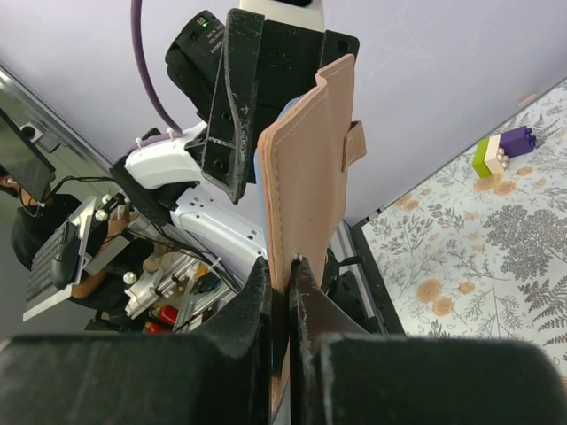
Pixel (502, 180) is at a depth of six hundred millimetres.
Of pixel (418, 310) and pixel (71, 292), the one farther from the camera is pixel (71, 292).
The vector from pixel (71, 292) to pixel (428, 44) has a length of eight hundred six millimetres.
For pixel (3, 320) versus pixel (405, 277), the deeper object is pixel (3, 320).
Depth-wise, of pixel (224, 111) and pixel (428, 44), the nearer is pixel (224, 111).
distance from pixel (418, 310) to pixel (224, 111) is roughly four hundred seventeen millimetres
